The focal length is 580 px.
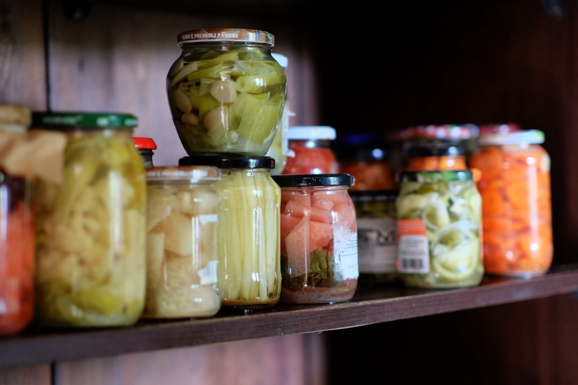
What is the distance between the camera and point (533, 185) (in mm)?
1046

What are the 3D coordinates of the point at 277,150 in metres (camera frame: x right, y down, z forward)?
(-0.02, -0.06, 0.88)

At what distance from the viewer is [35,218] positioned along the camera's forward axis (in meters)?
0.57

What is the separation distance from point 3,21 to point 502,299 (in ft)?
3.15

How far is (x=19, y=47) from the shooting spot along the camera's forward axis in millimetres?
1022

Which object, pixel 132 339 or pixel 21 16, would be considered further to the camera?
pixel 21 16

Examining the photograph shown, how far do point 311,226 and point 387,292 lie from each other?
0.68 feet

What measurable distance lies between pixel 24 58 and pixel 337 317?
721mm

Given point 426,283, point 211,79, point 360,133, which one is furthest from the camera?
point 360,133

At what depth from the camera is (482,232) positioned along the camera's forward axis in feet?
3.24

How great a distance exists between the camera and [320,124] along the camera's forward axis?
4.73ft

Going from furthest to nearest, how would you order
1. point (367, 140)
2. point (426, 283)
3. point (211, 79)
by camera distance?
1. point (367, 140)
2. point (426, 283)
3. point (211, 79)

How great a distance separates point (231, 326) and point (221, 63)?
32 centimetres

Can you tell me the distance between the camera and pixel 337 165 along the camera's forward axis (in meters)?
1.00

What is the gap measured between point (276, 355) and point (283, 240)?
0.64 metres

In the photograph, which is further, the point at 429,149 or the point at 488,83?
the point at 488,83

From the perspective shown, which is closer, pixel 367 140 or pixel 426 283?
pixel 426 283

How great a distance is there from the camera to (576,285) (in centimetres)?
105

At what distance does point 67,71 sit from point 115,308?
0.65 meters

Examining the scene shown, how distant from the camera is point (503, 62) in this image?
1221mm

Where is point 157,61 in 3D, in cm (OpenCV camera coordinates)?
(-27, -27, 119)

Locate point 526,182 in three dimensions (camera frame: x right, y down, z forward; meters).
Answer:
(0.43, -0.02, 1.05)

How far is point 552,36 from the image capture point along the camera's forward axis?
3.76 ft
